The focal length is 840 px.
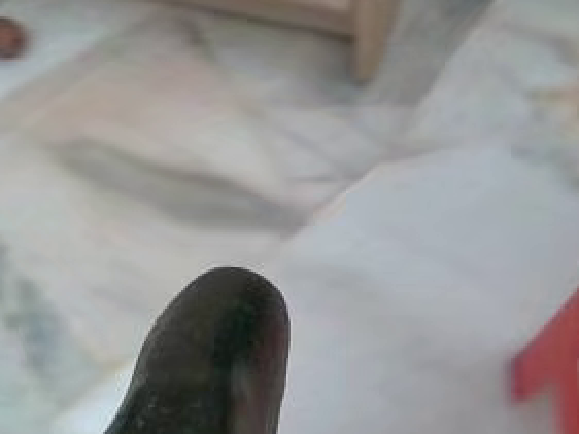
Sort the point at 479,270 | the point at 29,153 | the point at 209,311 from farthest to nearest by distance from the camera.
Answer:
the point at 29,153, the point at 479,270, the point at 209,311

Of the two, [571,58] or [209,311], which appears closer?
[209,311]

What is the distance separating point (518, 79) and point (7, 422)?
0.59 m

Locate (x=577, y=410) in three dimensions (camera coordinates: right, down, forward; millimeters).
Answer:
(195, 130, 532)

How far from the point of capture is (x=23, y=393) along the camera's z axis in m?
0.69

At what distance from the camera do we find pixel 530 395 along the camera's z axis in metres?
0.64

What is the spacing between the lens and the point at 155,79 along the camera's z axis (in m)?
0.88

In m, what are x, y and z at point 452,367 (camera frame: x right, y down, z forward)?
(0.139, 0.128, 0.686)

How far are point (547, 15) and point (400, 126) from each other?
23.2 cm

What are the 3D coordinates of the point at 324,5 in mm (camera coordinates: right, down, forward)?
(36, -199, 805)

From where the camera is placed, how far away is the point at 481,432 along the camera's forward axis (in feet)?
2.13

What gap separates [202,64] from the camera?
2.922ft

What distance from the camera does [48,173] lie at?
0.83 m

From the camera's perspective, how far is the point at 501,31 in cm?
90.2

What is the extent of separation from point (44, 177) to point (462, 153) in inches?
15.86

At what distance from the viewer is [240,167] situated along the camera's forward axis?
0.82 meters

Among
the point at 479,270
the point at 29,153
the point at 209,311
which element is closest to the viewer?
the point at 209,311

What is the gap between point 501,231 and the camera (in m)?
0.76

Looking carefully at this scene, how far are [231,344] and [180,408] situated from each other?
0.01 meters

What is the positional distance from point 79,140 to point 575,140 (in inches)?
19.32

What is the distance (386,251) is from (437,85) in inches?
8.29

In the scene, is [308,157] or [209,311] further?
[308,157]
